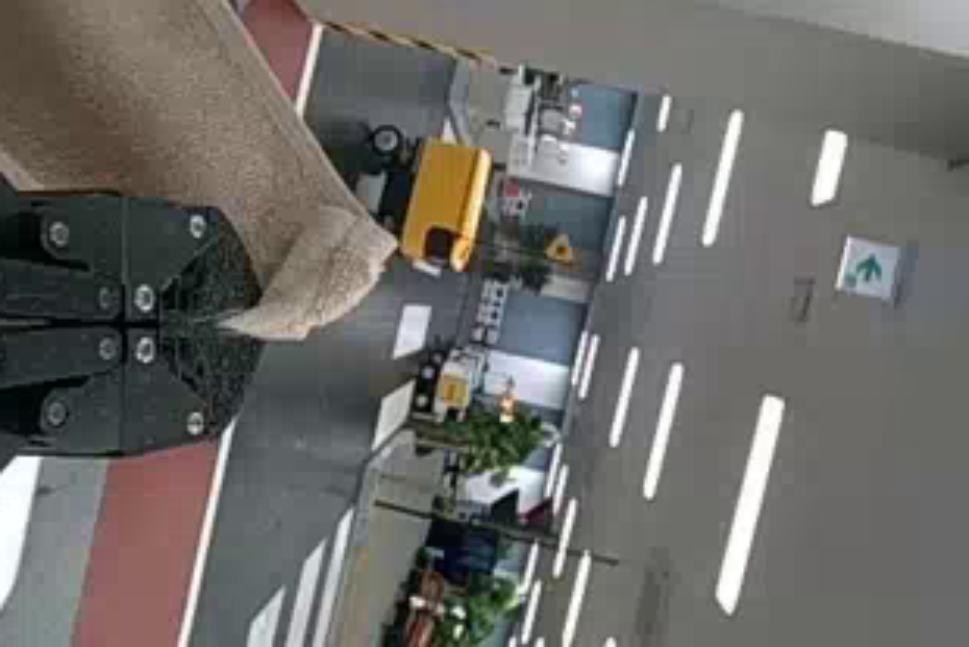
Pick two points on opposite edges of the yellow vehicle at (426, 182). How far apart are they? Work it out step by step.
Physical size ~ 71.2 cm
Endpoints: (410, 258), (435, 141)
Apparent size = sqrt((435 - 410)**2 + (258 - 141)**2) = 120 px
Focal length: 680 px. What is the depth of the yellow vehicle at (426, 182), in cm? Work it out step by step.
Depth = focal length * physical size / apparent size = 680 * 71.2 / 120 = 403.5 cm
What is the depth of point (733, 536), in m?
4.091
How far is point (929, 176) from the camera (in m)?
2.883
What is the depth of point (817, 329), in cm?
366.3
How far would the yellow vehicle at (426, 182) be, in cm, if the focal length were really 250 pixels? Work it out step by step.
Depth = focal length * physical size / apparent size = 250 * 71.2 / 120 = 148.3 cm
